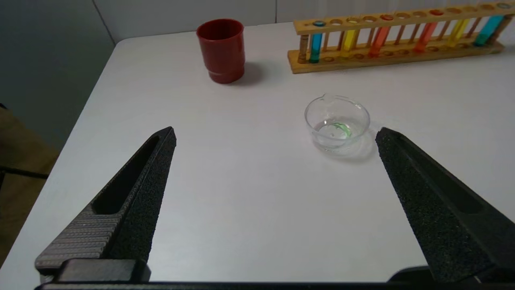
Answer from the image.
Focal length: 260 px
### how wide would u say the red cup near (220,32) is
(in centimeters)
About 7.2 centimeters.

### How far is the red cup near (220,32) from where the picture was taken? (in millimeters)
About 483 millimeters.

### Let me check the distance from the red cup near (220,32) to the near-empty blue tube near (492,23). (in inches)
About 19.4 inches.

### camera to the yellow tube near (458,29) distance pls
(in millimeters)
About 480 millimeters.

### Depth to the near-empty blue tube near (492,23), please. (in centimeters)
About 46.5 centimeters.

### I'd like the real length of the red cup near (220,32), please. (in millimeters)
About 115 millimeters.

